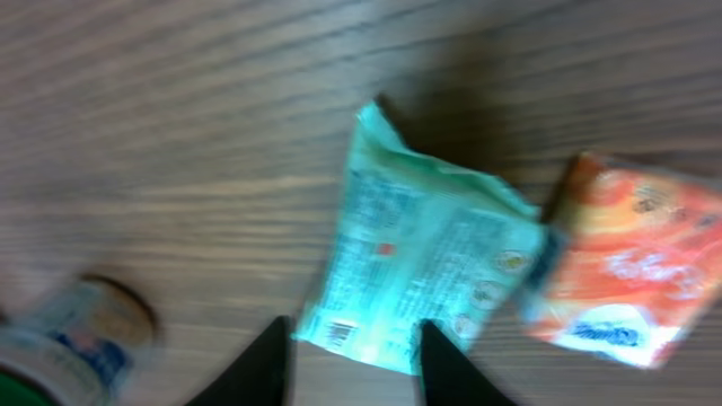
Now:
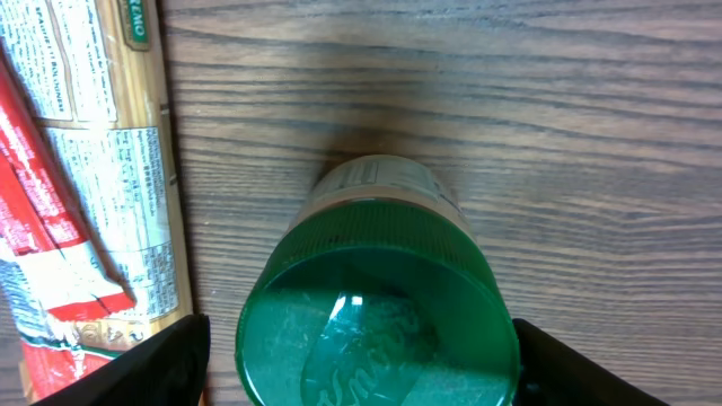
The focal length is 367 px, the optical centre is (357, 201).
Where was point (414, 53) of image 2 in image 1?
[75, 218]
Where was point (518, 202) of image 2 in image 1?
[190, 302]
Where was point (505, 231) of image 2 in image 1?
[193, 321]
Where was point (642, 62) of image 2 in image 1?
[214, 212]
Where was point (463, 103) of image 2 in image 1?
[120, 245]
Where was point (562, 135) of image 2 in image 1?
[192, 260]
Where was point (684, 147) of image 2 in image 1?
[274, 262]
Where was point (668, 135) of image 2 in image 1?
[259, 256]
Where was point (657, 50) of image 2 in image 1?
[219, 203]
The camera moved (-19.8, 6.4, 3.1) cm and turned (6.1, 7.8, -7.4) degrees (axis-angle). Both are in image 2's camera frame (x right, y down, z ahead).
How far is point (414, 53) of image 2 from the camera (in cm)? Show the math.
Same point in image 1: (75, 218)
Lens distortion: small
With the camera's turn undone = (75, 218) rotated by (-6.1, -7.8, 7.4) degrees = (-19, 217)
Shift in x = -19 - 414 = -433 px
Pixels from centre = -19 - 357 = -376 px
Depth = (focal length * move right - pixels from centre * move ahead) / shift = (367 * (-19.8) - (-376) * 3.1) / (-433) = (-7266.6 - (-1165.6)) / (-433) = -6101 / (-433) = 14.1 cm
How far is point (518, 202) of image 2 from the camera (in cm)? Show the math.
Same point in image 1: (190, 302)
Lens distortion: small
With the camera's turn undone = (190, 302) rotated by (-6.1, -7.8, 7.4) degrees = (102, 327)
Shift in x = 102 - 518 = -416 px
Pixels from centre = 102 - 357 = -255 px
Depth = (focal length * move right - pixels from centre * move ahead) / shift = (367 * (-19.8) - (-255) * 3.1) / (-416) = (-7266.6 - (-790.5)) / (-416) = -6476.1 / (-416) = 15.6 cm
